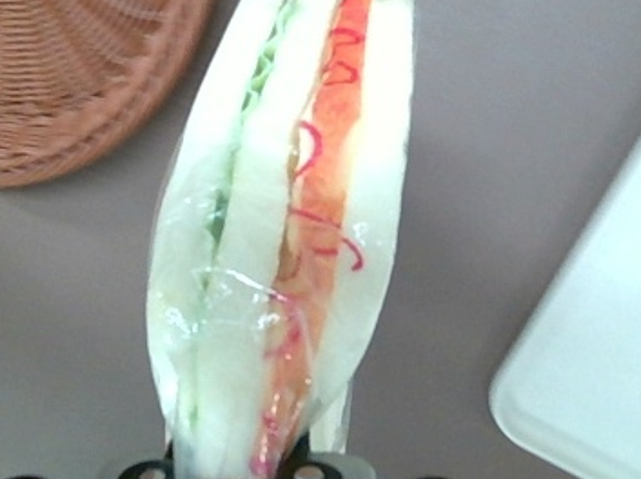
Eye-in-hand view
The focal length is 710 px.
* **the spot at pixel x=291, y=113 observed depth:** 143 mm
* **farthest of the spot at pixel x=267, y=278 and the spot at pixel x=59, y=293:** the spot at pixel x=59, y=293
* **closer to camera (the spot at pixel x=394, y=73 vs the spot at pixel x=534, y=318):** the spot at pixel x=394, y=73
